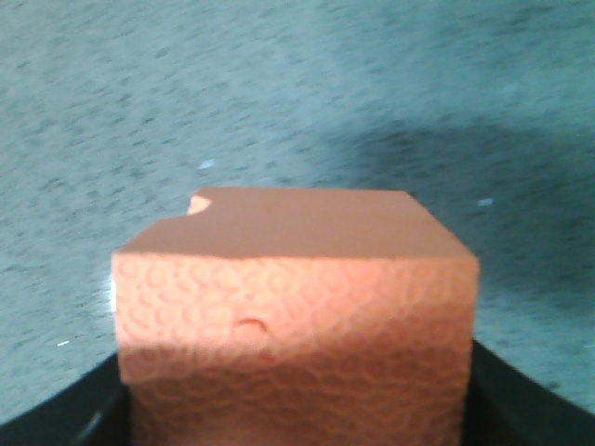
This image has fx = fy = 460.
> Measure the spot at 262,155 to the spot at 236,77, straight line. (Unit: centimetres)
3.9
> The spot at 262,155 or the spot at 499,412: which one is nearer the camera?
spot at 499,412
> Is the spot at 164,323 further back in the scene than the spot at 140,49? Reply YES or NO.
NO
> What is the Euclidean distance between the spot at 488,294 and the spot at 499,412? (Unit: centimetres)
15.0
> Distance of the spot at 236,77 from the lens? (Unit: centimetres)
21.9
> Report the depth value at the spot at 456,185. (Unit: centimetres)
20.5
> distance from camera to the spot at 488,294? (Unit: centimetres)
20.5
